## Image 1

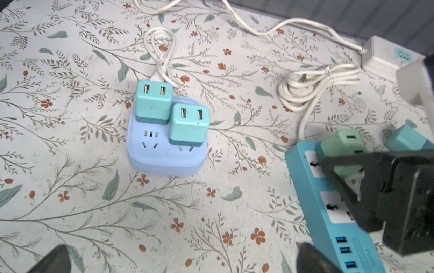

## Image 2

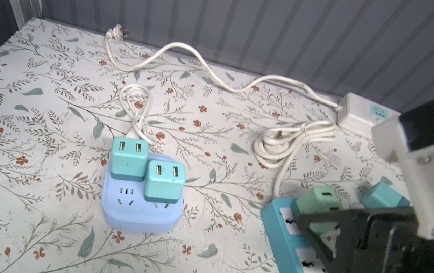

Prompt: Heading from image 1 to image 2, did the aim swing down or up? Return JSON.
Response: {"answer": "up"}

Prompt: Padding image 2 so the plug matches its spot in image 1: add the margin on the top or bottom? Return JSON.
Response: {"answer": "bottom"}

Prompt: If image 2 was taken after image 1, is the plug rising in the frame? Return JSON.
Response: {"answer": "no"}

